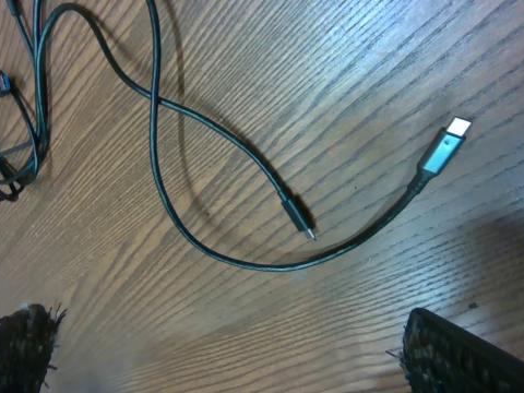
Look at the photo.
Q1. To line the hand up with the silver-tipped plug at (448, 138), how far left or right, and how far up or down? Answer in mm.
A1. right 97; up 28

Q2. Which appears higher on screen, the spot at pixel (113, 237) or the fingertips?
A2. the spot at pixel (113, 237)

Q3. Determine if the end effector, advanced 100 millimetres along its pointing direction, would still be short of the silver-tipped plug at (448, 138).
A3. no

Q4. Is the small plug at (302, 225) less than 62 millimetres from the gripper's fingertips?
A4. no

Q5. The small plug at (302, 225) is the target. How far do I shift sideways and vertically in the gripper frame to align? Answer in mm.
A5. right 43; down 39

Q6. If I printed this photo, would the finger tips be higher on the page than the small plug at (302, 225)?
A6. no

